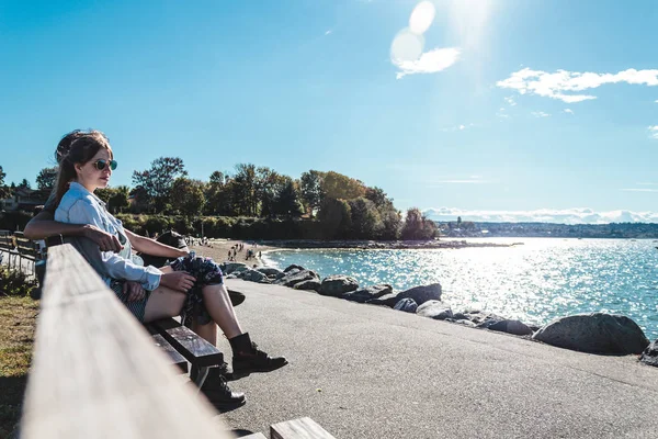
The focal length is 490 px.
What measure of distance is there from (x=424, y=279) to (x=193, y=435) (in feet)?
135

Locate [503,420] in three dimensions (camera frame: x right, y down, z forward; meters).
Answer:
(1.40, 1.61, 3.91)

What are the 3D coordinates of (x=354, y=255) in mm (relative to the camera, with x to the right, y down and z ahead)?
(3886, 5375, 73812)

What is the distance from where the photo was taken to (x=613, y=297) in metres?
33.3

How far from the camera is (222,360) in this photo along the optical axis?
2553mm

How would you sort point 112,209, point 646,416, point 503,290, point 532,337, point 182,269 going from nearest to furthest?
1. point 182,269
2. point 646,416
3. point 532,337
4. point 503,290
5. point 112,209

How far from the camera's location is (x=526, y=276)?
53219mm

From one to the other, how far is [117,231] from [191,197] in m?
71.7

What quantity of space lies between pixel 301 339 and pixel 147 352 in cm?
599

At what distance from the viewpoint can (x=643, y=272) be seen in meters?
58.5

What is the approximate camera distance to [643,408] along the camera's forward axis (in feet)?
14.1

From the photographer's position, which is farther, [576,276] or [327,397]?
[576,276]

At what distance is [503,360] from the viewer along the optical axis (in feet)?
18.8

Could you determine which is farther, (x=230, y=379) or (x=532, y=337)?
(x=532, y=337)

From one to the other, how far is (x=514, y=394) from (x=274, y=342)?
3101 mm

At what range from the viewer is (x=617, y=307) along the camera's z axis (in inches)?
1110

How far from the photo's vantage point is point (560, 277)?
51750 mm

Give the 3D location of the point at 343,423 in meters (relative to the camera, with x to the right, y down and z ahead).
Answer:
(0.12, 1.58, 3.81)

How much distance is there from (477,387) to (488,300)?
2734 cm

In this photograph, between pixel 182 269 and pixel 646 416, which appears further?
pixel 646 416

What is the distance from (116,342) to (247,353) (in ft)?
8.94

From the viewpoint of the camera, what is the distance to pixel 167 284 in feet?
10.6

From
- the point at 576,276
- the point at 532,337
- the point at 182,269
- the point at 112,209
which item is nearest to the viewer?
the point at 182,269
